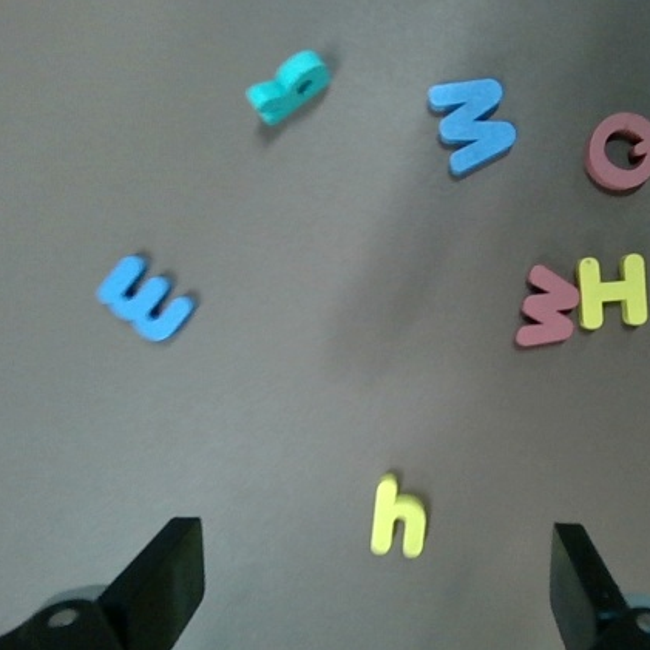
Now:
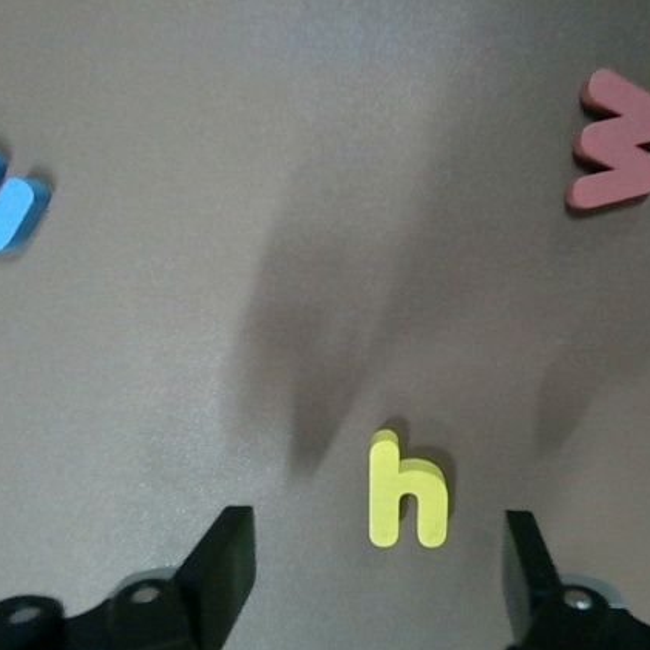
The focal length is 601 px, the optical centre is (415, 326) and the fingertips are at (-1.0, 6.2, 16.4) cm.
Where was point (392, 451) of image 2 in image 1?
[392, 488]
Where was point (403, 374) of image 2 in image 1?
[403, 438]
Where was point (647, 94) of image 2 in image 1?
[565, 282]
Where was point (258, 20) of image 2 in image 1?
[338, 216]
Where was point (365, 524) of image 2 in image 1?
[369, 538]
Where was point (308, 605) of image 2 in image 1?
[322, 594]
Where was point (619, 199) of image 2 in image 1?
[546, 342]
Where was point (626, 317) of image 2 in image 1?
[549, 414]
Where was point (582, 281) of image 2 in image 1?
[522, 390]
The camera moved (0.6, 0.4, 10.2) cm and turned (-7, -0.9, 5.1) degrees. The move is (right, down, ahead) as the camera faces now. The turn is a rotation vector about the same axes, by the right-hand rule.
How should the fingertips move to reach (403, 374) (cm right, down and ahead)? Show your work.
Match in image 1: (403, 438)
Lens distortion: small, but there's too little parallax to triangulate reliably
Estimated depth ≈ 17.7 cm
Right of the camera = (x − centre x) × depth ÷ focal length = (403 − 415) × 17.7 ÷ 601 = -0.4 cm
Down from the camera = (y − centre y) × depth ÷ focal length = (374 − 326) × 17.7 ÷ 601 = 1.4 cm
Offset = (right, down, depth) − fingertips = (-0.4, 1.4, 17.7) − (-1.0, 6.2, 16.4) = (0.6, -4.8, 1.3) cm
If I closed now, would that point be between the fingertips? no
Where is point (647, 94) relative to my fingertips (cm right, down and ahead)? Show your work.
Match in image 1: (565, 282)
Lens distortion: small
With the camera's turn undone = (565, 282) rotated by (7, 0.9, -5.1) degrees = (570, 193)
Shift in y = 193 − 94 = 99 px
Pixels from centre = 193 − 326 = -133 px
Depth = (focal length × move down − pixels from centre × move ahead) ÷ shift = (601 × 0.4 − (-133) × 10.2) ÷ 99 = (240.4 − (-1356.6)) ÷ 99 = 1597 ÷ 99 = 16.1 cm
Right of the camera = (x − centre x) × depth ÷ focal length = (647 − 415) × 16.1 ÷ 601 = 6.2 cm
Down from the camera = (y − centre y) × depth ÷ focal length = (94 − 326) × 16.1 ÷ 601 = -6.2 cm
Offset = (right, down, depth) − fingertips = (6.2, -6.2, 16.1) − (-1.0, 6.2, 16.4) = (7.2, -12.4, -0.3) cm
If I closed now, would that point be between the fingertips? no
